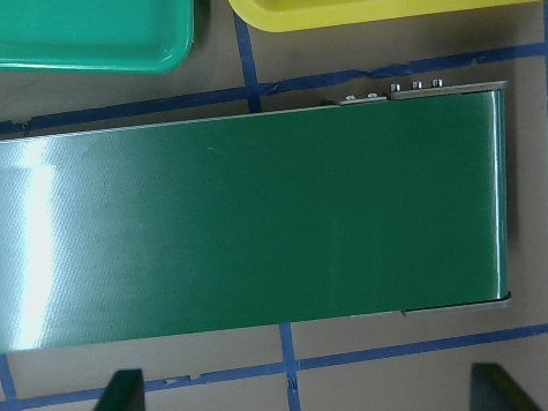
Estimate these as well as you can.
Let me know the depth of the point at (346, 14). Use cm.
37.7 cm
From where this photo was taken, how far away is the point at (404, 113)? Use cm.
35.4 cm
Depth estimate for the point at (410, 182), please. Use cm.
36.6 cm
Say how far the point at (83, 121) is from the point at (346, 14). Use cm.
21.6 cm
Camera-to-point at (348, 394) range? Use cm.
48.5 cm
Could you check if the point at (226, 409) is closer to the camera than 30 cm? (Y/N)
N
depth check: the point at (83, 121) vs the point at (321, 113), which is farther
the point at (83, 121)
